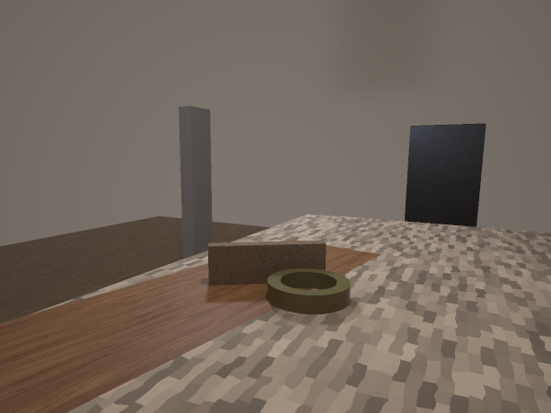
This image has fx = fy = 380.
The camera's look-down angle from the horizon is 7 degrees.
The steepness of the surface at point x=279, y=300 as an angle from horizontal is 90 degrees.
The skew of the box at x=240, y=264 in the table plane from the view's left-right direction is 9 degrees.
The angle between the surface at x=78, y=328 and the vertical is 90 degrees.
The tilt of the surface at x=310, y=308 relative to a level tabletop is 90 degrees.
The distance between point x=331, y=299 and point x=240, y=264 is 15.7 cm.
